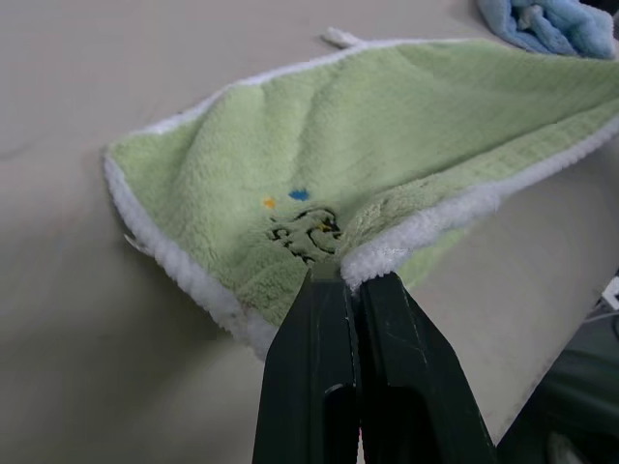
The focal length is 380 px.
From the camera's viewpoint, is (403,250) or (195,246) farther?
(195,246)

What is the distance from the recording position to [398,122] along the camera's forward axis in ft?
0.786

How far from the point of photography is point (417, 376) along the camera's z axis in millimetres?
59

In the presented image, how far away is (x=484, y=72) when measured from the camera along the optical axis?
0.934ft

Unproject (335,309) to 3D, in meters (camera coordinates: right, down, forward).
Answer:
(0.005, 0.014, 0.069)

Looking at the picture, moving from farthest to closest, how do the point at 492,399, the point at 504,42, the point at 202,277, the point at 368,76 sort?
the point at 504,42 → the point at 368,76 → the point at 492,399 → the point at 202,277

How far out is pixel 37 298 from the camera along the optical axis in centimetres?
14.1

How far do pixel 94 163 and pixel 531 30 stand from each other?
0.524m

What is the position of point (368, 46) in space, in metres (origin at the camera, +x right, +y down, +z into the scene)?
(0.045, -0.143, 0.289)

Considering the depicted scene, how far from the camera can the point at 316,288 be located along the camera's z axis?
7.3 centimetres

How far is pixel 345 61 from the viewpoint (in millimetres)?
265

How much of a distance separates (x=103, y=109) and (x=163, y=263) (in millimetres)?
112

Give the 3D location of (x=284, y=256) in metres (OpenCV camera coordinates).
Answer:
(-0.009, 0.008, 0.139)

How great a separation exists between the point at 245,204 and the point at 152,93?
0.358 ft

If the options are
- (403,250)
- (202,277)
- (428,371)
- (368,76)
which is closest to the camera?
(428,371)

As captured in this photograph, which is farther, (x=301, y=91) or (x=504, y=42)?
(x=504, y=42)

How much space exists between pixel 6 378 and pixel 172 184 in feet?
0.300

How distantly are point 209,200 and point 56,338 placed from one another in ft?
0.246

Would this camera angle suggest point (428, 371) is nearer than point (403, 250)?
Yes

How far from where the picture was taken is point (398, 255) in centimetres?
7.9

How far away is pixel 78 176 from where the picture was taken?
174 millimetres

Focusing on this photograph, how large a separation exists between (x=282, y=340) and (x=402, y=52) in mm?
287

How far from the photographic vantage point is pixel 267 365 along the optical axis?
0.062 m
